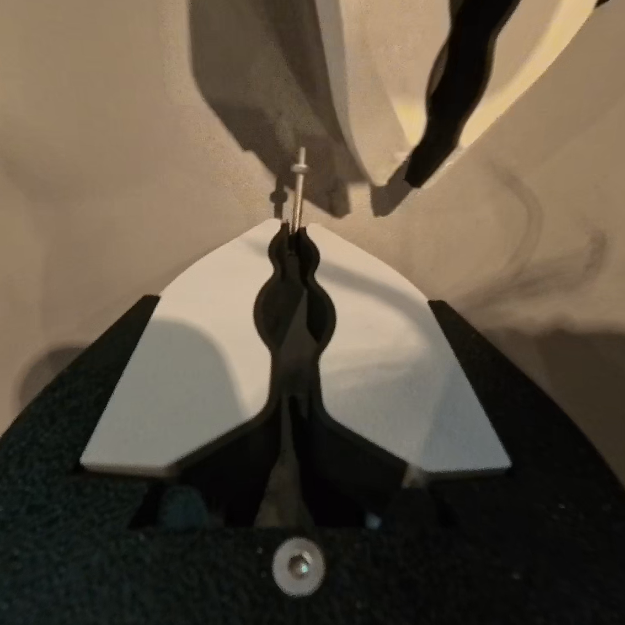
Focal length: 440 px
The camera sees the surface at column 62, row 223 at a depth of 131 mm.
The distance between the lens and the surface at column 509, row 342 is 165 mm.
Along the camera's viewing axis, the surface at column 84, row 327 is 138 mm out.
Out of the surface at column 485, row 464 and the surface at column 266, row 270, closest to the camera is the surface at column 485, row 464.
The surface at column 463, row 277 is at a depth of 158 mm.
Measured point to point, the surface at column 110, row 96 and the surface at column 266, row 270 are 80 mm apart.
